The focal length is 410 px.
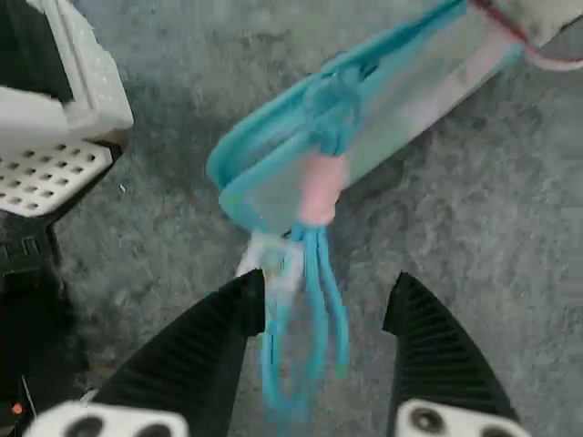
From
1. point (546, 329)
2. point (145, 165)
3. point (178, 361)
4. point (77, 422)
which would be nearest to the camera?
point (77, 422)

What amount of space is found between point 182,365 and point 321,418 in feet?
0.76

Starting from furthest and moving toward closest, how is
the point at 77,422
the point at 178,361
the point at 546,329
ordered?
the point at 546,329
the point at 178,361
the point at 77,422

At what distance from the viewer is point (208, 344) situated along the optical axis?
9.9 centimetres

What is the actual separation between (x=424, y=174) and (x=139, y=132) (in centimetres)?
19.1

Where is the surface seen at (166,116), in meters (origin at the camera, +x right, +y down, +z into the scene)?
(-0.084, -0.064, 0.257)

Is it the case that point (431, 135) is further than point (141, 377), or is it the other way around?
point (431, 135)

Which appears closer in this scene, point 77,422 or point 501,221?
point 77,422

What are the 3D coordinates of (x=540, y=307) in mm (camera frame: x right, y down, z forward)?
(183, 67, 315)

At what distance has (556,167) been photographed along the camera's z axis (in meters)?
0.31

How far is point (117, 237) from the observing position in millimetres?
259

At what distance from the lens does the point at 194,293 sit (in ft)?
0.88

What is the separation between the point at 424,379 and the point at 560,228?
11.18 inches

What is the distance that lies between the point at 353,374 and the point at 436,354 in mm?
214

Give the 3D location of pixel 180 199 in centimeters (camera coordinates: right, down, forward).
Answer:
(-7.7, -1.2, 26.3)

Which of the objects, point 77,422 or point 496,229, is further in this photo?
point 496,229

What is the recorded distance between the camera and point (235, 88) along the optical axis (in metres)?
0.26

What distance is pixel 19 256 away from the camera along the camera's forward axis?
24.3cm

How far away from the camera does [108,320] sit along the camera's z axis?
263 millimetres

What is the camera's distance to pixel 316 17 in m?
0.27

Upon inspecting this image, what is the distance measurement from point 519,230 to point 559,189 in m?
0.04

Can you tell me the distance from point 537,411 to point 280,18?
1.148 feet

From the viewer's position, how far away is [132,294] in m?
0.26
